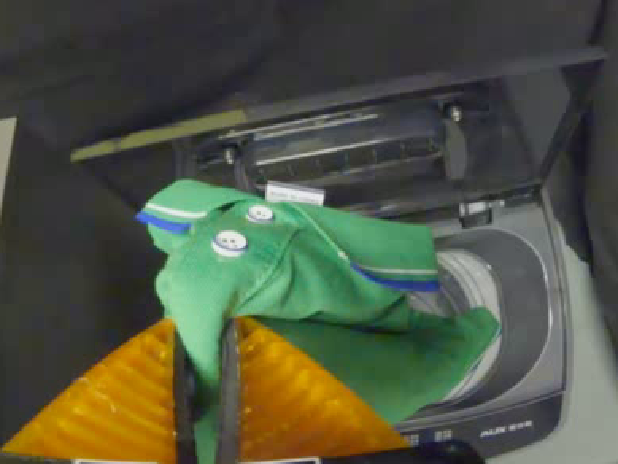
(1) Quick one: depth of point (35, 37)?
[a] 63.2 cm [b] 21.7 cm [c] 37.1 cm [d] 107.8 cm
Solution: a
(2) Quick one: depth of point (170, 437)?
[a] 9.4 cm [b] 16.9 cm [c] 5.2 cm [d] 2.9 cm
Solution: a
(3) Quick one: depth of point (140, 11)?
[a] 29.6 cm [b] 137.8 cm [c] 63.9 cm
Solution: c
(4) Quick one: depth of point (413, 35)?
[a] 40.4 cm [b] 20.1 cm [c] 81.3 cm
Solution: c
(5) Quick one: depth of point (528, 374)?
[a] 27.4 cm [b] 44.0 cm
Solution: b
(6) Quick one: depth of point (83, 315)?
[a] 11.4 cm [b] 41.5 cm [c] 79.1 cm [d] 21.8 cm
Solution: b
